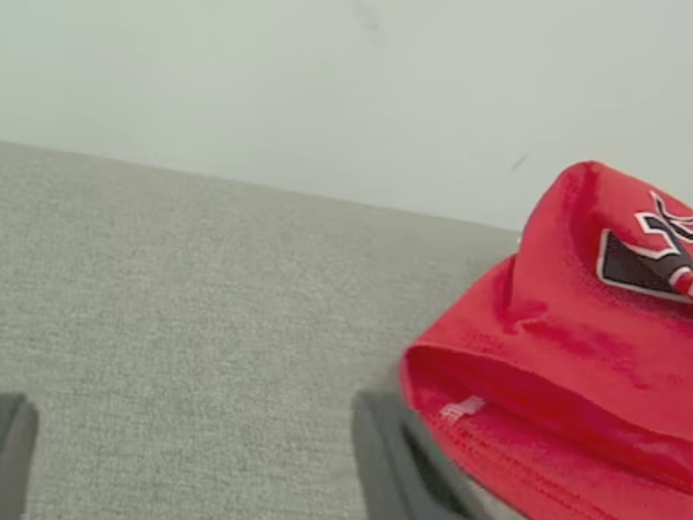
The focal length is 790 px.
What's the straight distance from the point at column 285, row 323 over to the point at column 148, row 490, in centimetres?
11 centimetres
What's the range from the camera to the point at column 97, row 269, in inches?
13 inches
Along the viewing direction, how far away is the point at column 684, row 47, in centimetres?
73 centimetres
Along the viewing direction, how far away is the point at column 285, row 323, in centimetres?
33 centimetres
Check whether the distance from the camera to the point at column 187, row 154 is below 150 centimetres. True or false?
true
